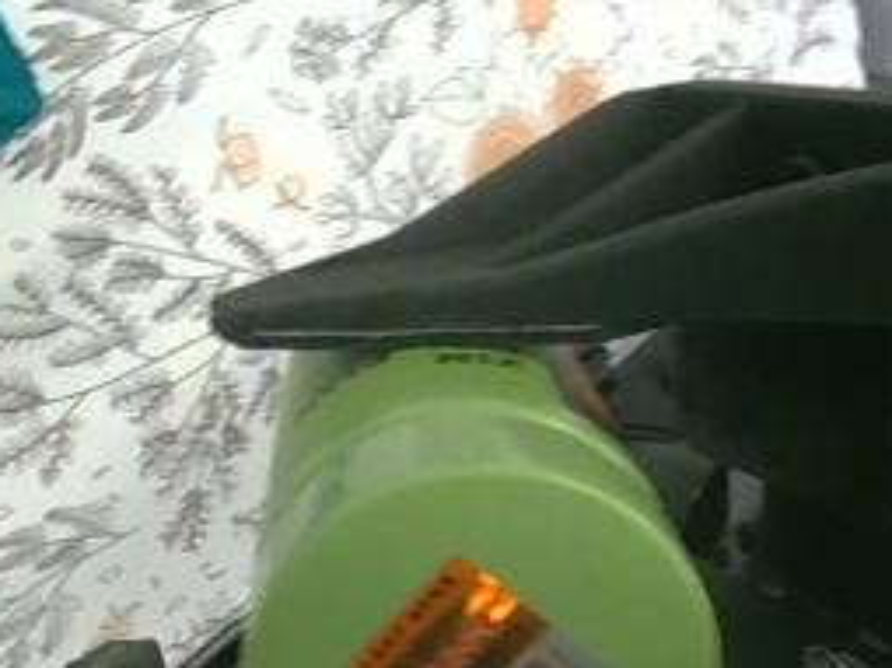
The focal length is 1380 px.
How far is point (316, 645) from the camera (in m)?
0.14
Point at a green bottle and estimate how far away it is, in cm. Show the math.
Pixel: (484, 641)
Opposite edges: (253, 615), (711, 615)
Size in the image = 711 - 253 = 458 px
Actual size ≈ 4.6 cm
Depth = focal length * actual size / size in the image = 1380 * 4.6 / 458 = 13.9 cm
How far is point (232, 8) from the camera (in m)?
0.35
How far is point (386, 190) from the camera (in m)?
0.40
